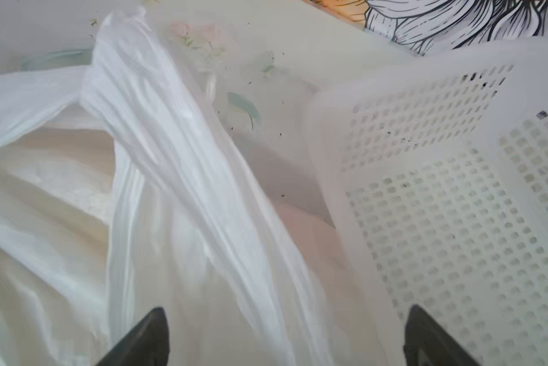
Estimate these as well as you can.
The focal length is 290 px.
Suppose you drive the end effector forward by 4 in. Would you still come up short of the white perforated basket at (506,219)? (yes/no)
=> yes
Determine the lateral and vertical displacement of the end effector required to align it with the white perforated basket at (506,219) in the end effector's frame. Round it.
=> right 0.22 m, down 0.09 m
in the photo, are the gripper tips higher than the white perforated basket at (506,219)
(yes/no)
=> no
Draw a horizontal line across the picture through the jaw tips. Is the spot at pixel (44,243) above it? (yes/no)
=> yes
